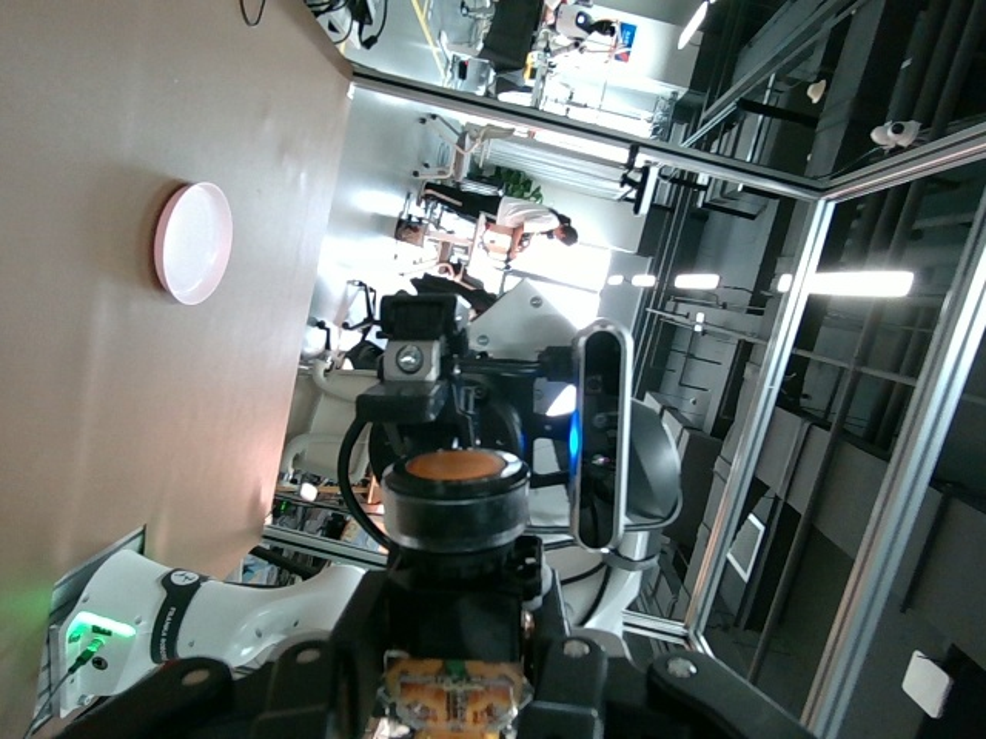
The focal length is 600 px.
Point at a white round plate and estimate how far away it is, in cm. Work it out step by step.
Position in the image: (193, 239)
Opposite edges: (193, 183), (193, 304)
Apparent size = 304 - 183 = 121 px
Physical size ≈ 17.9 cm
Depth = focal length × physical size / apparent size = 600 × 17.9 / 121 = 88.8 cm
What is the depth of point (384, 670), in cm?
13.7
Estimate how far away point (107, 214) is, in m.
0.70
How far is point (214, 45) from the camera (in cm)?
83.4
